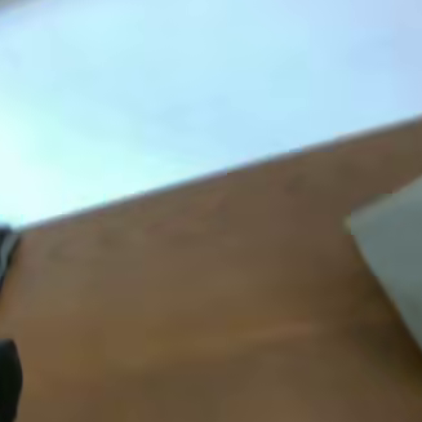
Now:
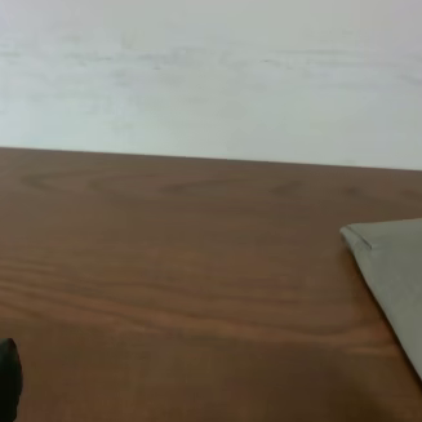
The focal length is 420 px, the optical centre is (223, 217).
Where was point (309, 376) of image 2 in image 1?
[347, 347]
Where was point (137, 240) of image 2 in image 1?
[205, 274]
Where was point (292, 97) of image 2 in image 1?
[276, 110]
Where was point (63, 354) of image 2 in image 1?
[198, 376]
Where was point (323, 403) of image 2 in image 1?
[359, 362]
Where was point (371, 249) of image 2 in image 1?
[368, 237]
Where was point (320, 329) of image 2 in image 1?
[347, 310]
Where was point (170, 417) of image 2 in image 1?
[275, 397]
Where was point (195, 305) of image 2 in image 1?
[263, 316]
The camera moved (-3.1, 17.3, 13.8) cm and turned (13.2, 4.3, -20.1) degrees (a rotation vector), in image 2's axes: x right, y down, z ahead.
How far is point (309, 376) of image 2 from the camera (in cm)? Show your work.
Match in image 1: (347, 347)
Lens distortion: small
Corrected for the turn = (347, 347) rotated by (-13.2, -4.3, 20.1) degrees = (251, 493)
Shift in y = 493 − 376 = 117 px
Pixels from centre = 493 − 217 = 276 px
Depth = (focal length × move down − pixels from centre × move ahead) / shift = (420 × 17.3 − 276 × 13.8) / 117 = (7266 − 3808.8) / 117 = 3457.2 / 117 = 29.5 cm
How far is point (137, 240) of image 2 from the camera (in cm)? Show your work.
Match in image 1: (205, 274)
Lens distortion: small
Corrected for the turn = (205, 274) rotated by (-13.2, -4.3, 20.1) degrees = (134, 360)
Shift in y = 360 − 240 = 120 px
Pixels from centre = 360 − 217 = 143 px
Depth = (focal length × move down − pixels from centre × move ahead) / shift = (420 × 17.3 − 143 × 13.8) / 120 = (7266 − 1973.4) / 120 = 5292.6 / 120 = 44.1 cm
